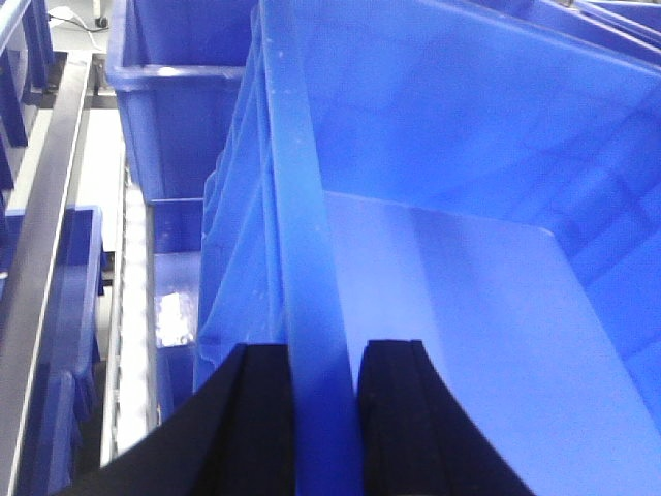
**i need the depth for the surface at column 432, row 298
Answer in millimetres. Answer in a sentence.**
From the lens, the surface at column 432, row 298 is about 373 mm away.

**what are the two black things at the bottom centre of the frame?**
gripper fingers

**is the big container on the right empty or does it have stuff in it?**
looks empty

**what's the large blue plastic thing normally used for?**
holding or storing items

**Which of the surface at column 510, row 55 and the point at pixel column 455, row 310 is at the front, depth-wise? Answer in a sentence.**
In the depth comparison of the surface at column 510, row 55 and the point at pixel column 455, row 310, the closer one is the surface at column 510, row 55.

